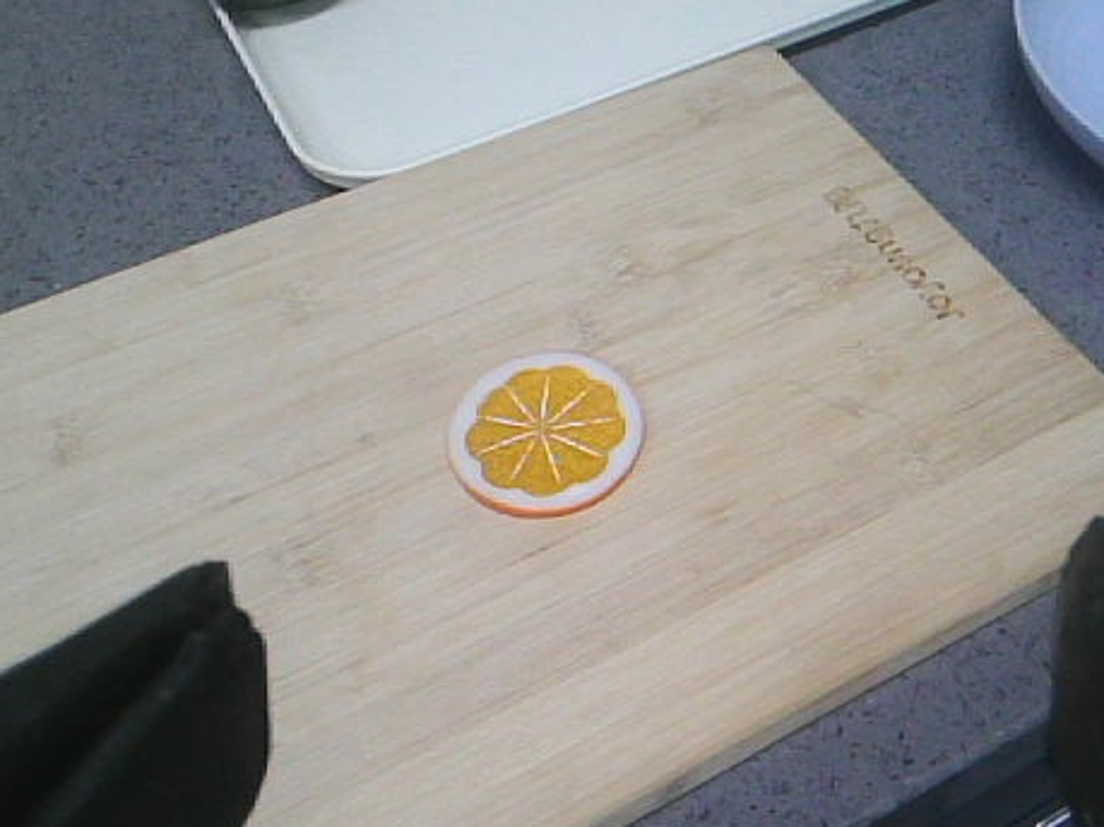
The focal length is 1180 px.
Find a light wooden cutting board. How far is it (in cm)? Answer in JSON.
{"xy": [881, 453], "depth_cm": 34.4}
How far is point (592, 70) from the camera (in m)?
0.477
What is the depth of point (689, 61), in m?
0.480
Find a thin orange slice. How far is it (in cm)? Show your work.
Position in the image: (549, 424)
Edges: (450, 433), (640, 433)
Size in pixels = 640 - 450 = 190 px
Physical size ≈ 5.6 cm
Distance from the camera = focal length × physical size / size in pixels = 1180 × 5.6 / 190 = 34.8 cm
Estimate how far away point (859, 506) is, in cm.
33.4
